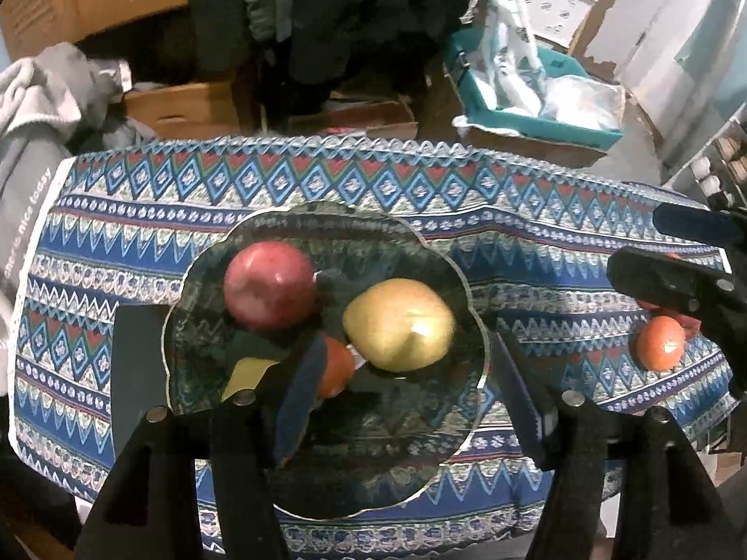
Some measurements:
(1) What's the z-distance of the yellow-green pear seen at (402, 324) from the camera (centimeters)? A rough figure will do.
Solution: The camera is 21 cm from the yellow-green pear seen at (402, 324).
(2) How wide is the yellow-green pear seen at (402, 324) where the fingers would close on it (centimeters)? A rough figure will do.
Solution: 8 cm wide.
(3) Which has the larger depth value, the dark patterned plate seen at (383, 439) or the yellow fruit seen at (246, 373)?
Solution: That would be the dark patterned plate.
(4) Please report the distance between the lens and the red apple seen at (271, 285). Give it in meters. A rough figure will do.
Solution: 0.21 m.
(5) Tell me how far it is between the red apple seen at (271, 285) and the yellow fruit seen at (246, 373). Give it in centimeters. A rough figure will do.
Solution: That's roughly 7 cm.
